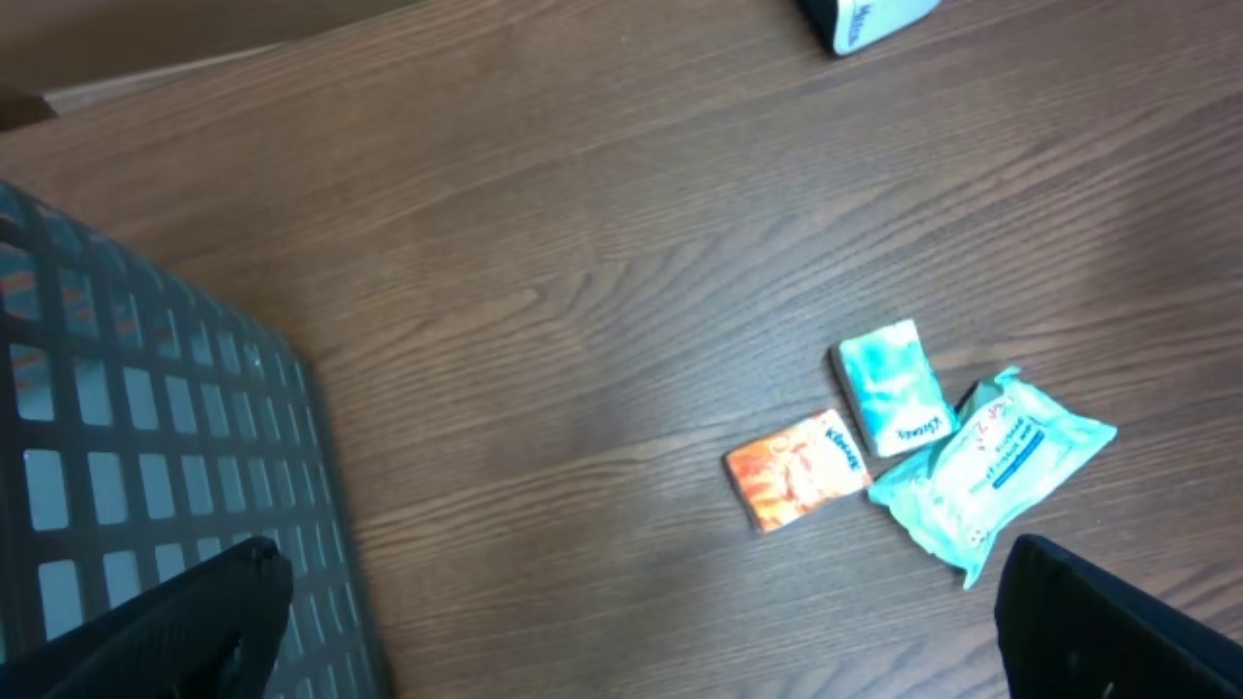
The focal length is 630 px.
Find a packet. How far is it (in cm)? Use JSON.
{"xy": [968, 484], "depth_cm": 36.8}
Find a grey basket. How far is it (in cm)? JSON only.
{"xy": [166, 447], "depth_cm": 25.4}
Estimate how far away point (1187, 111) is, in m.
0.419
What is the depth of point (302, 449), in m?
0.384
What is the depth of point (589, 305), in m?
0.437
